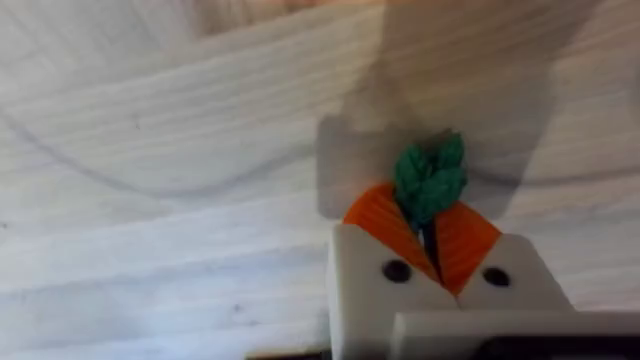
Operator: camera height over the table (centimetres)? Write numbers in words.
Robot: fifteen centimetres
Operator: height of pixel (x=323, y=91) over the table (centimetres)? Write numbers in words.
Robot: zero centimetres
